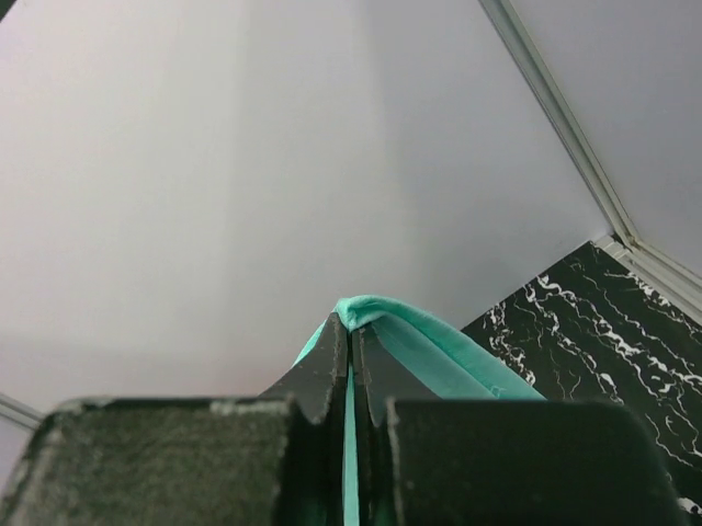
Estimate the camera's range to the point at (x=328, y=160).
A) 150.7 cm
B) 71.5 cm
B
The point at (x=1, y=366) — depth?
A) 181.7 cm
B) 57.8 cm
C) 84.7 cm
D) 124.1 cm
C
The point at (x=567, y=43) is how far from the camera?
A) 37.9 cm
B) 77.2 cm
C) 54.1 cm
C
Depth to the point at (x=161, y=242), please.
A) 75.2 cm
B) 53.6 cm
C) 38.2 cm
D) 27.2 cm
A
